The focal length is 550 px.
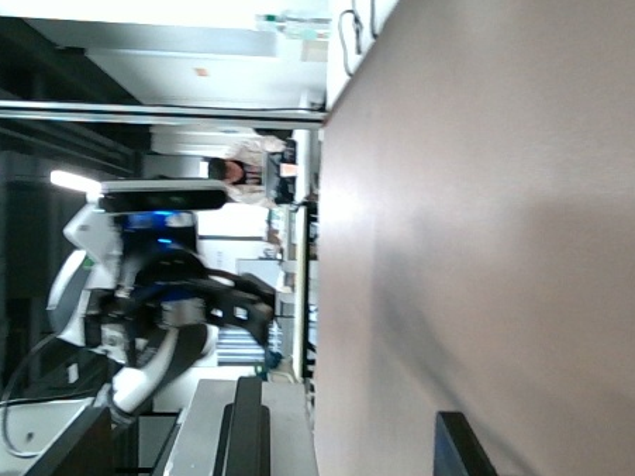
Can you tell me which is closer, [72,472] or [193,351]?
[72,472]

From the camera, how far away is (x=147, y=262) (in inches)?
20.02

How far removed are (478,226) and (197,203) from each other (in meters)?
0.267

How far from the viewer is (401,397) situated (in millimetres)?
533

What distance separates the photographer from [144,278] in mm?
509

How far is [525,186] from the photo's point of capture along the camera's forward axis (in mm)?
285

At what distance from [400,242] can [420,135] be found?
0.117m

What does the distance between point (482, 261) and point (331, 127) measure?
0.933 m

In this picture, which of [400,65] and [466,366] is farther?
[400,65]

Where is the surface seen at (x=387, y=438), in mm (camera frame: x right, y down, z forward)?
(76, 216, 592)

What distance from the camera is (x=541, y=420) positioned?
26.3cm

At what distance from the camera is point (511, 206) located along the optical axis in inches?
11.88

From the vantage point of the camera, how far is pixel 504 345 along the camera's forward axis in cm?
30.6

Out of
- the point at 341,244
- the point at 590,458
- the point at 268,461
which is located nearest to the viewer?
the point at 268,461

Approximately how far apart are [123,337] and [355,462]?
1.437 feet

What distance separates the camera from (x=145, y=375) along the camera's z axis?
527 mm

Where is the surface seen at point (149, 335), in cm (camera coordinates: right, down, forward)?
(-15.9, 9.3, 51.7)

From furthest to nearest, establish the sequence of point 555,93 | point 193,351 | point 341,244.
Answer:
point 341,244
point 193,351
point 555,93

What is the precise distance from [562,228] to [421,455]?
285 mm

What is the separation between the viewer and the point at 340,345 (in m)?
0.992

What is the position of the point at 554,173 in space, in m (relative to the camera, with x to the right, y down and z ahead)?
(0.112, -0.030, 0.257)

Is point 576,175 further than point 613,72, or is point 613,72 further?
point 576,175

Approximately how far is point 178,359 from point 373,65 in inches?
18.37
